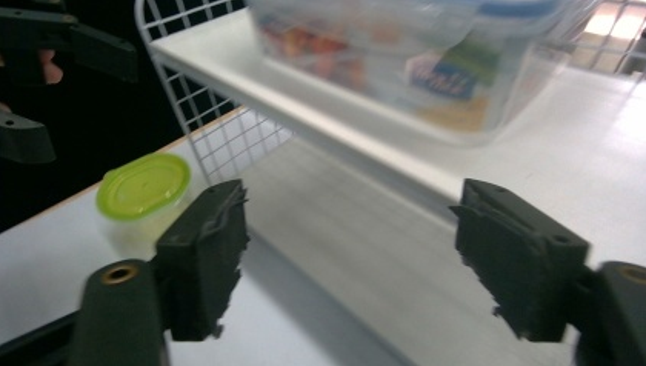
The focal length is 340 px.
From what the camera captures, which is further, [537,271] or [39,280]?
[39,280]

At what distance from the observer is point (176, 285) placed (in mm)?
73

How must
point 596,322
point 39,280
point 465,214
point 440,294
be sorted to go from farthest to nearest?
point 39,280, point 440,294, point 465,214, point 596,322

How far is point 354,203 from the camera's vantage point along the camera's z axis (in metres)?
0.388

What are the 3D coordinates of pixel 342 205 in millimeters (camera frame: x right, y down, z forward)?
(22, 26, 389)

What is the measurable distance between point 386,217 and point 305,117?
20.7 cm

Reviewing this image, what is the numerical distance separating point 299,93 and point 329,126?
44mm

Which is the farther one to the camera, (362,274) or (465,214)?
(362,274)

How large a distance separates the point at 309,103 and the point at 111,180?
0.313 meters

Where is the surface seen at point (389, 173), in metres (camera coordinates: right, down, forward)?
(0.033, -0.005, 0.164)

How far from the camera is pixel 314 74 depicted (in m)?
0.219

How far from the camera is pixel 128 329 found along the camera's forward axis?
0.055 meters

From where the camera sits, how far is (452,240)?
0.342 meters

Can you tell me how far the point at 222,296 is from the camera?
0.084 meters

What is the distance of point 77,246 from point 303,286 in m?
0.281

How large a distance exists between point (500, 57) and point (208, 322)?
0.138 m

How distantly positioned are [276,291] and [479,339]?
0.612ft

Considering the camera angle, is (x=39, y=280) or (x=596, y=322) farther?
(x=39, y=280)

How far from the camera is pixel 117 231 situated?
1.336ft

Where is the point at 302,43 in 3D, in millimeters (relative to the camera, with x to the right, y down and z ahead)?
(-13, -88, 210)

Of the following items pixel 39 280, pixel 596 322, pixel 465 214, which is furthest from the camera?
pixel 39 280

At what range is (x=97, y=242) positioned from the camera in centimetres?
39.8

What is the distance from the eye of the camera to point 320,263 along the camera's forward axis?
337 millimetres
